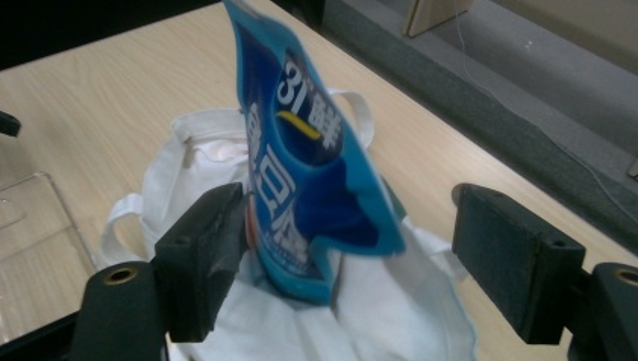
Prompt: I need to know: is point (422, 90) nearer the camera than point (465, 284) is?
Response: no

Prompt: I need to know: is point (93, 146) nearer the camera than point (512, 282) is?
Response: no

Prompt: I need to know: is point (491, 141) nearer the camera than point (532, 332) is?
Response: no

Prompt: How far away does point (559, 141) sit from the point where this was shot?
Response: I'd say 115.5 cm.

